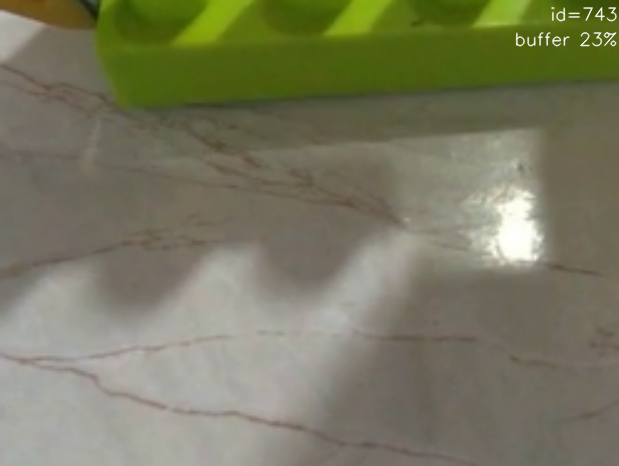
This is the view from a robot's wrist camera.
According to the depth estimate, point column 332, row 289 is 79 millimetres from the camera.
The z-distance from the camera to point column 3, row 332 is 80 millimetres.
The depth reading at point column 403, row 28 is 84 millimetres.
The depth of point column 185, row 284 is 81 millimetres.
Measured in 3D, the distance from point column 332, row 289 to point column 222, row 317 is 11 millimetres.
